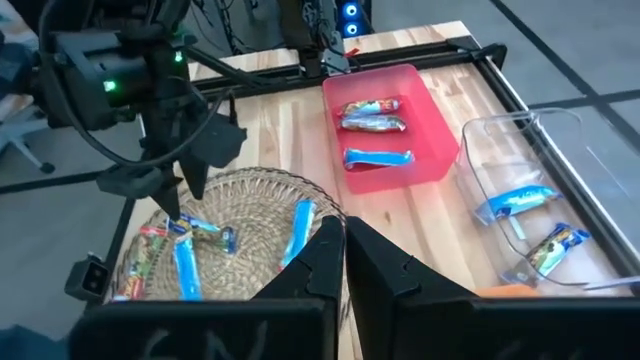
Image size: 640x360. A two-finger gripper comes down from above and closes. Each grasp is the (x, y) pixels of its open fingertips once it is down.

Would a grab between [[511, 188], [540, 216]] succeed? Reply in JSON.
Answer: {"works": true}

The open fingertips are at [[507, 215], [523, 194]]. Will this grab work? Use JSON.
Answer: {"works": false, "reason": "too_narrow"}

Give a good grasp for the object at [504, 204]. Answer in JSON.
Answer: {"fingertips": [[510, 187], [512, 226]]}

